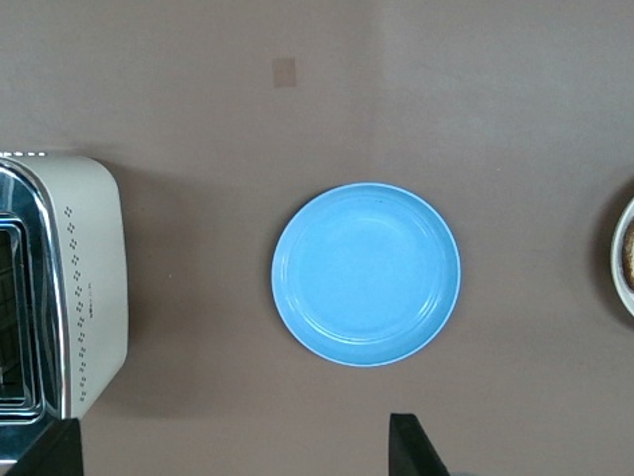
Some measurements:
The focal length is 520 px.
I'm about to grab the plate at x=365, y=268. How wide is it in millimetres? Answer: 198 mm
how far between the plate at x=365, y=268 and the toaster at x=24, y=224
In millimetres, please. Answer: 338 mm
